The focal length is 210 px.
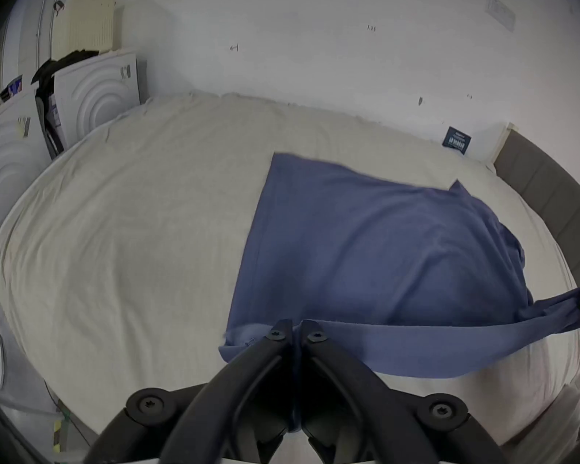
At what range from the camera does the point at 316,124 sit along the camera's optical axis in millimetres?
622

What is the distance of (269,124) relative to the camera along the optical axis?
56.9 centimetres

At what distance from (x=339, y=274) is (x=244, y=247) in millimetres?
128

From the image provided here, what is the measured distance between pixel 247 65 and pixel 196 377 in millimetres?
1193

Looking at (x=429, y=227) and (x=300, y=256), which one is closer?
(x=300, y=256)

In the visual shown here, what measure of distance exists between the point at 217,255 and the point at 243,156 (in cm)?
25.0

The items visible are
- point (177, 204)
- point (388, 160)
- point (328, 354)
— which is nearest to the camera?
point (328, 354)

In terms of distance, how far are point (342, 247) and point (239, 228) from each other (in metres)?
0.148

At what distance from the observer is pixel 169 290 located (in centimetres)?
21.7

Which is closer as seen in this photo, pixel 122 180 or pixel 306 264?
pixel 306 264

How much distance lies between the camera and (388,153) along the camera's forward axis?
540mm

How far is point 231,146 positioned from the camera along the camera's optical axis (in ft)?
1.459

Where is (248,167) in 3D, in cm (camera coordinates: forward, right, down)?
(39.0, -8.2, -12.5)

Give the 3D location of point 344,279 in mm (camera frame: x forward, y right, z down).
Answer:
(253, 68, 60)

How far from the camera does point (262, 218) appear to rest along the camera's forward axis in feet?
0.995

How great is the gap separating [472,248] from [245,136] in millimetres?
586

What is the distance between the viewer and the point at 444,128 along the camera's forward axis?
83.6 cm

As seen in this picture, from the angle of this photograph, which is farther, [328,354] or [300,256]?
[300,256]

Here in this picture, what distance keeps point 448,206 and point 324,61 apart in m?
0.862

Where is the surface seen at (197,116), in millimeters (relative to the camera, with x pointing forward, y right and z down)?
(588, -317, -385)

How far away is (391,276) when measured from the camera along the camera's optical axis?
0.261 m

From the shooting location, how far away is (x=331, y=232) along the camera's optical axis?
298mm

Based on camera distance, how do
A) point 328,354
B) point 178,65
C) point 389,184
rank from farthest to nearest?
point 178,65 > point 389,184 > point 328,354
